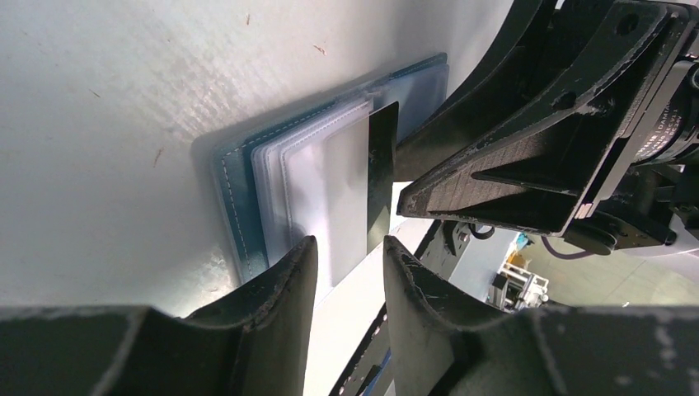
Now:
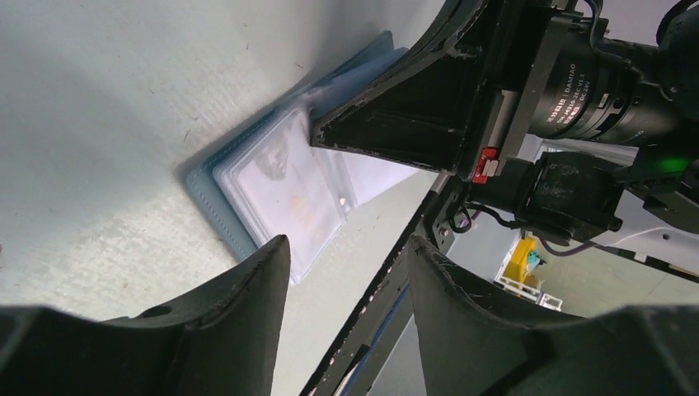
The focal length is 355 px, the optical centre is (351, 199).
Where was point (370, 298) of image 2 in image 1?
[384, 317]
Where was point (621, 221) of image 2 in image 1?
[675, 235]
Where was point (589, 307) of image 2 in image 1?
[573, 286]
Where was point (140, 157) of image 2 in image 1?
[83, 199]
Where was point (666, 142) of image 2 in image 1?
out of view
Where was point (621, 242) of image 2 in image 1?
[671, 256]
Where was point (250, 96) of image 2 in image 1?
[253, 94]
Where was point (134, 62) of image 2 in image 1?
[58, 43]
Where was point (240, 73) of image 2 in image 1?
[239, 59]
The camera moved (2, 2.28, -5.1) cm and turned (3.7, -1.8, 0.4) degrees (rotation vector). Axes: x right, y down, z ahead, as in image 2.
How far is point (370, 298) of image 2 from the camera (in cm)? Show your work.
Same point in image 1: (384, 317)
Lens distortion: small
Without the rotation = (384, 317) rotated by (-3.7, 1.8, -0.4) degrees = (397, 343)
Shift in y = 343 - 298 = 45 px
Pixels from centre = 343 - 199 = 144 px
Depth = (focal length · move down - pixels from centre · move ahead) / shift = (355 · 2.28 - 144 · (-5.1)) / 45 = (809.4 - (-734.4)) / 45 = 1543.8 / 45 = 34.3 cm
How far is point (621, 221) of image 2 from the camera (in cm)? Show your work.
Same point in image 1: (675, 235)
Lens distortion: small
Without the rotation = (675, 235) rotated by (-3.7, 1.8, -0.4) degrees = (699, 257)
Shift in x = 699 - 621 = 78 px
Pixels from centre = 699 - 351 = 348 px
Depth = (focal length · move right - pixels from centre · move ahead) / shift = (355 · 2 - 348 · (-5.1)) / 78 = (710 - (-1774.8)) / 78 = 2484.8 / 78 = 31.9 cm
